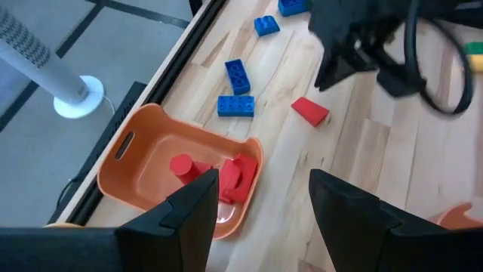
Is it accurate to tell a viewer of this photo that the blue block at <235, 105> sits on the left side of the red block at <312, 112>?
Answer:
yes
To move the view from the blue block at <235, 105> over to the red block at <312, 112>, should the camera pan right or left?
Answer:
right
